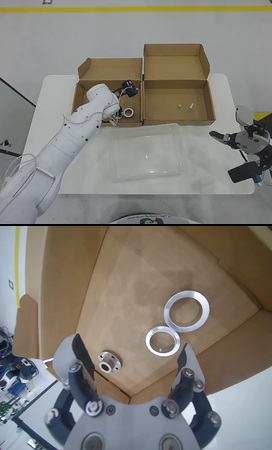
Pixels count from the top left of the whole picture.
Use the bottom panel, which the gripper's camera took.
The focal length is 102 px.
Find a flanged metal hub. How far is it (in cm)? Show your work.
Position in the image: (109, 364)
Opposite edges: (109, 350), (111, 372)
Apparent size = sqrt((111 - 109)**2 + (372 - 350)**2) = 22 px
Real size ~ 4.5 cm
Distance from the camera = focal length * real size / apparent size = 102 * 4.5 / 22 = 20.9 cm
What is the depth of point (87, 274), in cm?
14.4
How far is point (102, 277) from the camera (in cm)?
14.7
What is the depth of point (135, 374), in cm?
21.4
